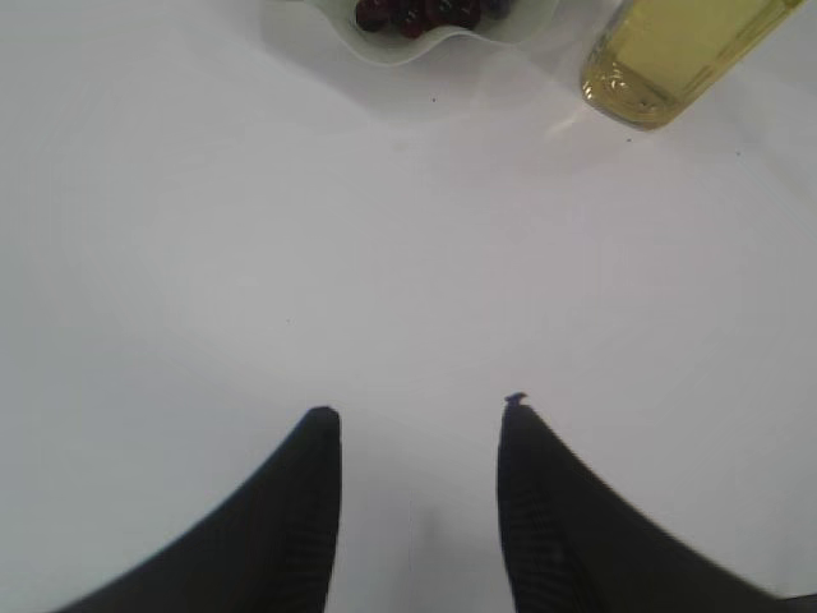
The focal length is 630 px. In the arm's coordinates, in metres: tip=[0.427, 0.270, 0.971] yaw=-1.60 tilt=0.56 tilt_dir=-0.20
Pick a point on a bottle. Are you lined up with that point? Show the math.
Bottle: at (661, 50)
Where the gripper would land: (372, 419)
Error right in the picture ~ 0.136 m
Error up in the picture ~ 0.181 m
Picture right, in the arm's axes = (cos(yaw), sin(yaw)) = (cos(-1.60), sin(-1.60)) = (-0.029, -1.000)
Picture up, in the arm's axes = (-sin(yaw), cos(yaw)) = (1.000, -0.029)
Move = error right * picture right + error up * picture up = 0.136 * (-0.029, -1.000) + 0.181 * (1.000, -0.029) = (0.177, -0.141) m
Target = tip + move = (0.427, 0.270) + (0.177, -0.141) = (0.604, 0.129) m
Length of the move = sqrt(0.177**2 + (-0.141)**2) = 0.226 m
Lined up (within 0.02 m)? 0.226 >= 0.02, so no
